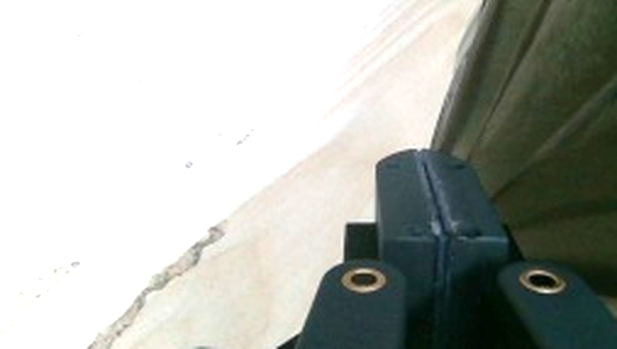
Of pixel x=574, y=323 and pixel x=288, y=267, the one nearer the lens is pixel x=574, y=323.
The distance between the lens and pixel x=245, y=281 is 17 cm.
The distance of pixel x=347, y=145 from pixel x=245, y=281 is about 6 cm.
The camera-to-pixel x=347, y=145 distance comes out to 19 cm.
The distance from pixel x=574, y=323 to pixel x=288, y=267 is 12 cm.
